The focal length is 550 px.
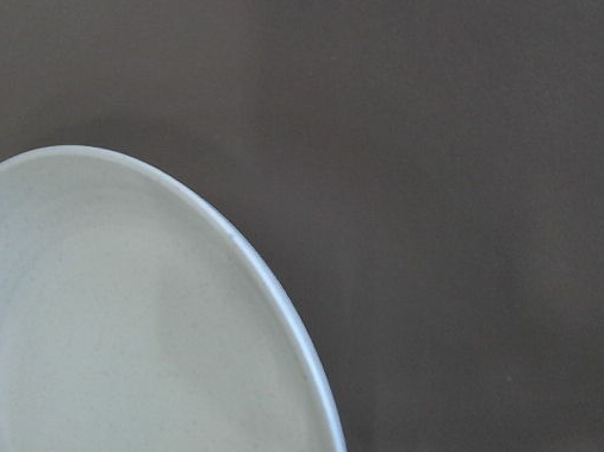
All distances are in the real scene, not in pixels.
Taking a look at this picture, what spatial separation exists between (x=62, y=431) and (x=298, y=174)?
14.1 centimetres

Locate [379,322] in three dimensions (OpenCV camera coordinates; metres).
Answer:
(0.023, 0.029, 0.169)

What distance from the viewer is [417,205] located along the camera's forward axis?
16.2 cm

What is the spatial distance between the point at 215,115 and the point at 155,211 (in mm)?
38

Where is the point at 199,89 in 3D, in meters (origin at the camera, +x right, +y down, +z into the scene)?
(-0.035, -0.047, 0.187)

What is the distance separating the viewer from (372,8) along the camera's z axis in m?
0.163

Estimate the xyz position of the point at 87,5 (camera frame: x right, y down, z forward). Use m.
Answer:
(-0.081, -0.083, 0.203)

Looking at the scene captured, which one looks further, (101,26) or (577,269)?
(101,26)

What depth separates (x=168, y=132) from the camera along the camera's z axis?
194 millimetres

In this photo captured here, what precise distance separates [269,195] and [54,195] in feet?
0.260

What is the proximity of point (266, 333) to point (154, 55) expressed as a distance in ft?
0.346

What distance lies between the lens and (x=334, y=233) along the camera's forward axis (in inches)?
6.80

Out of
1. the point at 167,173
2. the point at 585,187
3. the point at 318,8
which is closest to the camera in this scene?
the point at 585,187

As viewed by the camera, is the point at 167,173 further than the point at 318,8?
Yes

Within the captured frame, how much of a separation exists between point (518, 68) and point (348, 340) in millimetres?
94

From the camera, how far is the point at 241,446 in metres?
0.178

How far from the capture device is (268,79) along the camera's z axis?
177 millimetres

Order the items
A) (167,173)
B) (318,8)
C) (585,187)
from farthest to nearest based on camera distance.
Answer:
1. (167,173)
2. (318,8)
3. (585,187)

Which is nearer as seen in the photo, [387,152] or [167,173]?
[387,152]

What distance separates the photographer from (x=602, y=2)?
0.140 metres

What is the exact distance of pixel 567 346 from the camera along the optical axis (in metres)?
0.150

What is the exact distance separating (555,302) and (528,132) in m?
0.046

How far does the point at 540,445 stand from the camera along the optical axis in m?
0.154
